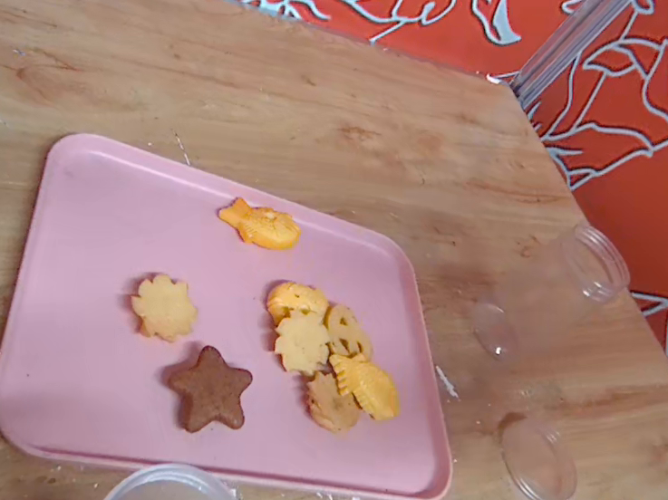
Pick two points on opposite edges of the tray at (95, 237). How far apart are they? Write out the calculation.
Physical span ~ 31.1 cm
Edges: (16, 284), (436, 384)
Apparent span = sqrt((436 - 16)**2 + (384 - 284)**2) = 432 px
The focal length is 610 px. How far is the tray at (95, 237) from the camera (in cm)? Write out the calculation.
Distance from the camera = focal length * physical span / apparent span = 610 * 31.1 / 432 = 43.9 cm
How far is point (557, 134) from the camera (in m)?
0.914
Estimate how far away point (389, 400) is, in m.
0.433
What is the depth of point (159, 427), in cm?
35.6
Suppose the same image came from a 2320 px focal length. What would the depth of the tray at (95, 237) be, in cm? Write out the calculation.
Distance from the camera = focal length * physical span / apparent span = 2320 * 31.1 / 432 = 167.0 cm
